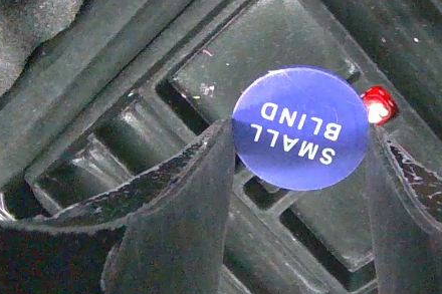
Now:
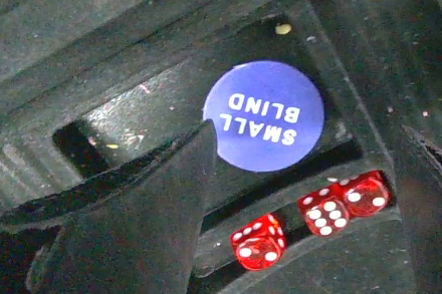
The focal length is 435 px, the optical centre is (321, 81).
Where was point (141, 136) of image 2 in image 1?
[212, 88]
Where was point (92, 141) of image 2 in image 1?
[183, 95]
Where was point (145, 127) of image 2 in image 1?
[213, 81]
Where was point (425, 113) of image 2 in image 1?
[416, 39]
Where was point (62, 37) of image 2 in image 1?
[133, 9]
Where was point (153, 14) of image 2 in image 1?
out of view
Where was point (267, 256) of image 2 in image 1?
hidden
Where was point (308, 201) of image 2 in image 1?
hidden
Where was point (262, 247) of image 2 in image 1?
hidden
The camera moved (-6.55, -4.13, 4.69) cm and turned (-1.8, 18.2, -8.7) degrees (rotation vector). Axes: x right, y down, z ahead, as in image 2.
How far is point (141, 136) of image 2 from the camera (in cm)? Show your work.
Match in image 1: (212, 88)
Lens distortion: small
With the camera's turn undone = (212, 88) rotated by (1.8, -18.2, 8.7) degrees = (48, 44)
Parallax in x = 48 - 141 = -93 px
Pixels from centre = 48 - 321 = -273 px
Depth = (focal length · move right - pixels from centre · move ahead) / parallax = (435 · (-6.55) - (-273) · 4.69) / (-93) = (-2849.25 - (-1280.37)) / (-93) = -1568.88 / (-93) = 16.9 cm
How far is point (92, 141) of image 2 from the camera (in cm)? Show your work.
Match in image 1: (183, 95)
Lens distortion: small
With the camera's turn undone = (183, 95) rotated by (1.8, -18.2, 8.7) degrees = (8, 46)
Parallax in y = 46 - 141 = -95 px
Pixels from centre = 46 - 81 = -35 px
Depth = (focal length · move down - pixels from centre · move ahead) / parallax = (435 · (-4.13) - (-35) · 4.69) / (-95) = (-1796.55 - (-164.15)) / (-95) = -1632.4 / (-95) = 17.2 cm
